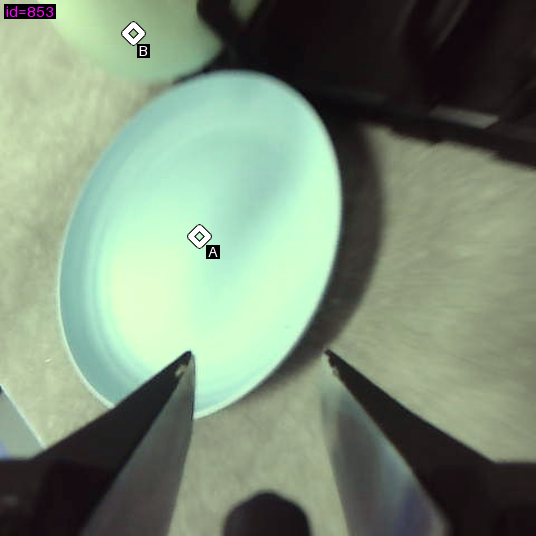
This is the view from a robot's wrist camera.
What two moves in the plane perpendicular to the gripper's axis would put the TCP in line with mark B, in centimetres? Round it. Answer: left 6, up 9
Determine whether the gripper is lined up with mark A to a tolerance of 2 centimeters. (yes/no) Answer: no
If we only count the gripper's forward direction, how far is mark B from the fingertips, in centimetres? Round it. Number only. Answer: 16
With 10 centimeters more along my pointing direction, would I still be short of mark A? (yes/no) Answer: yes
